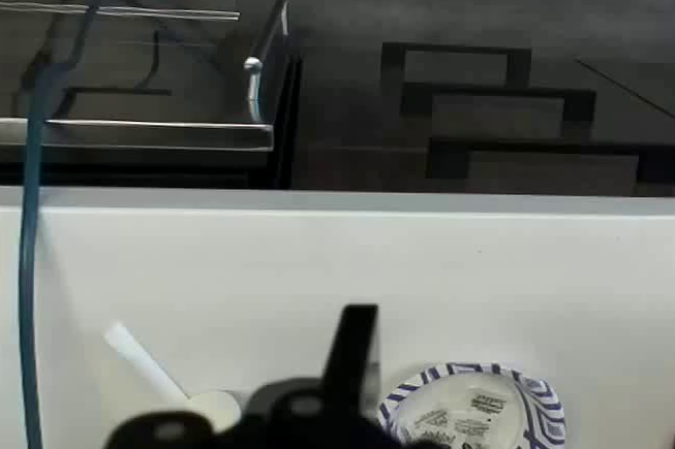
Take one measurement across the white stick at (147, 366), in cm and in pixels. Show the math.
Physical size ≈ 7.4 cm
Opposite edges: (109, 327), (183, 402)
Size in the image = √((183 - 109)² + (402 - 327)²) = 105 px
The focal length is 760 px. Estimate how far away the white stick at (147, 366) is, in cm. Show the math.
Depth = focal length × physical size / size in the image = 760 × 7.4 / 105 = 53.6 cm
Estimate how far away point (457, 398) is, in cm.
57.1
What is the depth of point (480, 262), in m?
0.532
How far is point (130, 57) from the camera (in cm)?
74.4
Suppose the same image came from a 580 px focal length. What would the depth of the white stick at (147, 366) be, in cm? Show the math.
Depth = focal length × physical size / size in the image = 580 × 7.4 / 105 = 40.9 cm
